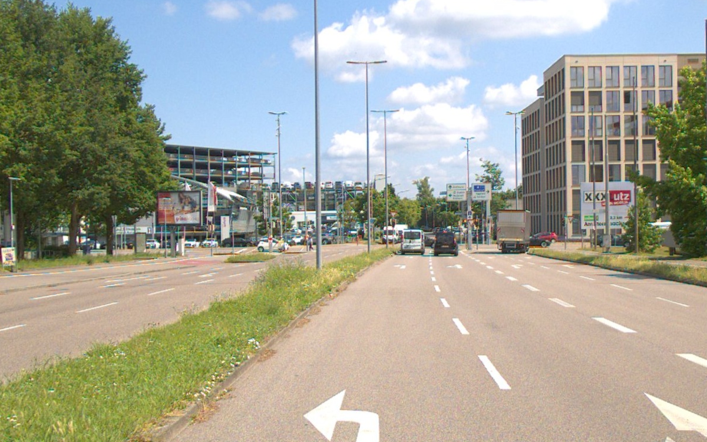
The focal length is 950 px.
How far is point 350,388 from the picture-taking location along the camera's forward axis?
9.97 m

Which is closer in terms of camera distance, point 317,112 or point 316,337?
point 316,337

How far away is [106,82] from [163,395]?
2804 inches

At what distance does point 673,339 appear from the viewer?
1510 cm

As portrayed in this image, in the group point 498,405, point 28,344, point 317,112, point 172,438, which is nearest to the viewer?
point 172,438

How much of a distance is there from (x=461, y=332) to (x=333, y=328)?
2386 mm

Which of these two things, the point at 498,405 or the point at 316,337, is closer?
the point at 498,405

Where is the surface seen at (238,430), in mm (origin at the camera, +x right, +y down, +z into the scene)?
(-938, 1639, 7878)

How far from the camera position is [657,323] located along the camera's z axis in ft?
59.1

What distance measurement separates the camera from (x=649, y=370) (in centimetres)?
1140

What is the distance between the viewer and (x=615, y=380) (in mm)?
10577

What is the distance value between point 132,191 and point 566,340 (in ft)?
225

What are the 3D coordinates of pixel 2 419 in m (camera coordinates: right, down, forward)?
(-2.47, 1.34, 6.91)

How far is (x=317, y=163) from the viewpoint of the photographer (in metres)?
32.2

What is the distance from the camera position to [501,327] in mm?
17120

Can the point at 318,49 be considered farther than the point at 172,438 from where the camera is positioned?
Yes

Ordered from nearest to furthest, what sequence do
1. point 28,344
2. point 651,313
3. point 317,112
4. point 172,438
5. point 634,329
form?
point 172,438 → point 28,344 → point 634,329 → point 651,313 → point 317,112

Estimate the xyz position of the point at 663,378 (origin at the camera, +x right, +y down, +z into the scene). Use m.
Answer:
(3.59, 1.74, 10.80)

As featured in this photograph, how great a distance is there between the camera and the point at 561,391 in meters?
9.80

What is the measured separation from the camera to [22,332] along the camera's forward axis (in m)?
17.6

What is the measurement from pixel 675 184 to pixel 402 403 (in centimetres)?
4267

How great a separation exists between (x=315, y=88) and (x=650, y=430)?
83.5 ft

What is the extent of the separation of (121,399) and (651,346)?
903 cm
